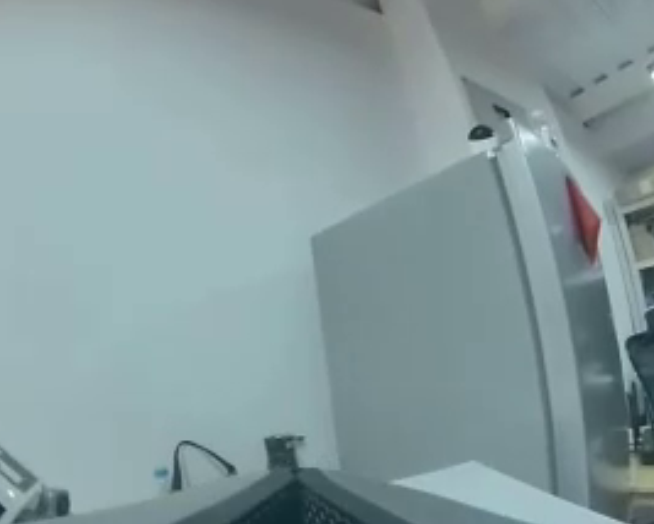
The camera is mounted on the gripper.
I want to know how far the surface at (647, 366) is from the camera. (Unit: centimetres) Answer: It's 148.4 centimetres away.
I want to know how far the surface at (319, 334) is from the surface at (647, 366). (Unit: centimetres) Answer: About 170.3 centimetres, straight-line.
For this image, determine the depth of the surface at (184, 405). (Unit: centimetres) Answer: Around 80.7 centimetres.
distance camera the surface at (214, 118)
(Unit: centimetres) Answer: 108.4 centimetres from the camera.
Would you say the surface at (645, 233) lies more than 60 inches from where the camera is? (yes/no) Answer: yes
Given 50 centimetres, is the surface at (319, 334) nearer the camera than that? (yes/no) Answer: no
